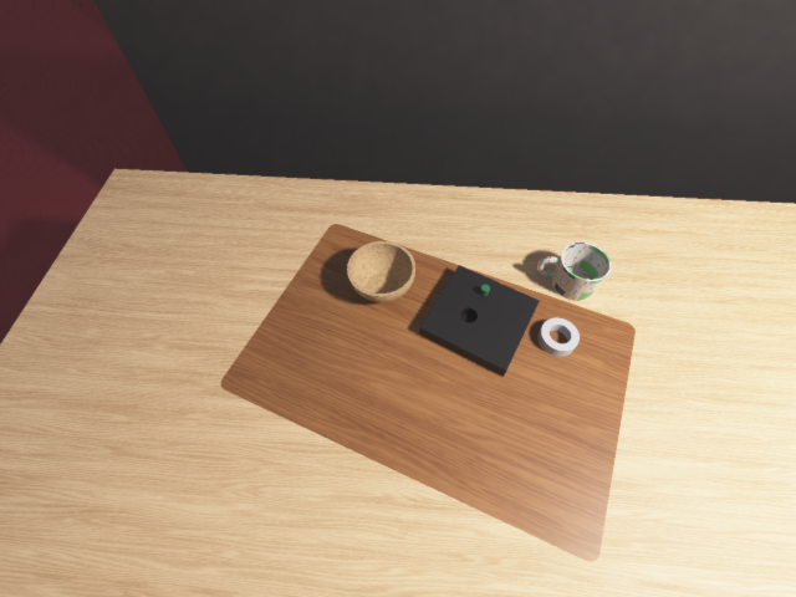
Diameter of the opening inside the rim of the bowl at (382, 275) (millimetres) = 95 mm
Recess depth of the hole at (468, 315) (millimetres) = 17 mm
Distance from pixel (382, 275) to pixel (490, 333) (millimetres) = 199 mm
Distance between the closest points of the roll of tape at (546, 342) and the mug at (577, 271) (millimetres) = 51 mm
